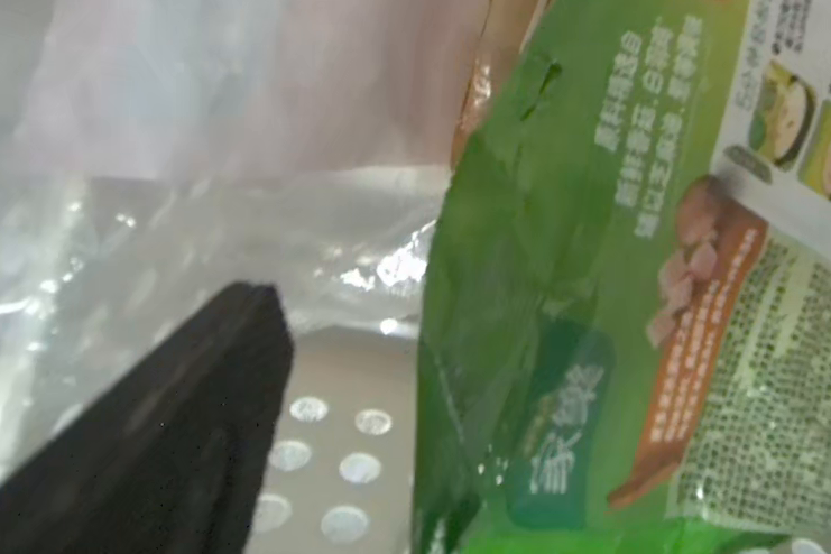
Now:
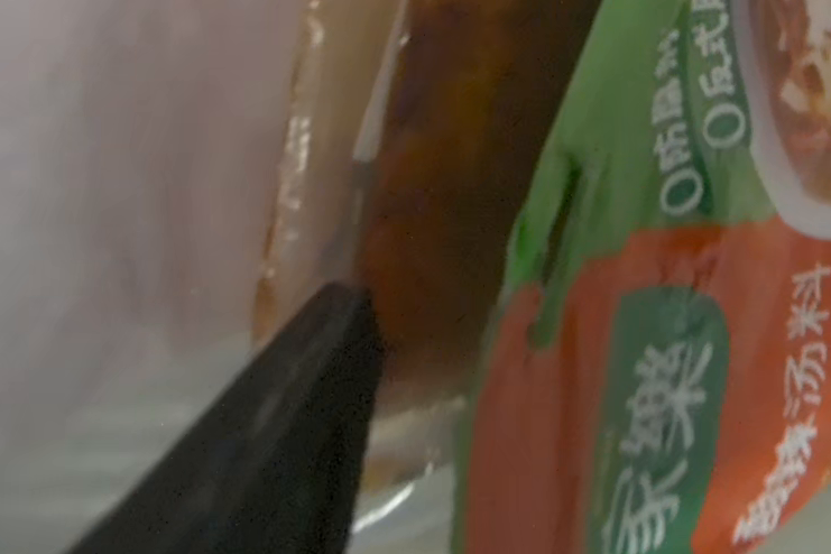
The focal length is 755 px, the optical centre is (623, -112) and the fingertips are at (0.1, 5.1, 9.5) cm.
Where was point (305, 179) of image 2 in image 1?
[491, 61]
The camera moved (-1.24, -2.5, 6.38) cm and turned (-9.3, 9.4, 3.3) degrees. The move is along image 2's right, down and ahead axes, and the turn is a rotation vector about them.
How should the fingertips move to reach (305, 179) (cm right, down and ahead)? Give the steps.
Same point in image 1: (491, 61)
Lens distortion: small
Without the rotation = (491, 61) rotated by (9.3, -9.4, -3.3) degrees = (370, -49)
Disparity in y = -49 - 179 = -228 px
Pixels from centre = -49 - (-112) = 63 px
Depth = (focal length * move down - pixels from centre * move ahead) / disparity = (755 * (-2.5) - 63 * 6.38) / (-228) = (-1887.5 - 401.94) / (-228) = -2289.44 / (-228) = 10.0 cm
Right of the camera ~ -4.2 cm
Down from the camera ~ 3.6 cm
Offset = (right, down, depth) - fingertips = (-4.2, 3.6, 10.0) - (0.1, 5.1, 9.5) = (-4.3, -1.5, 0.5) cm
Between the fingers? maybe
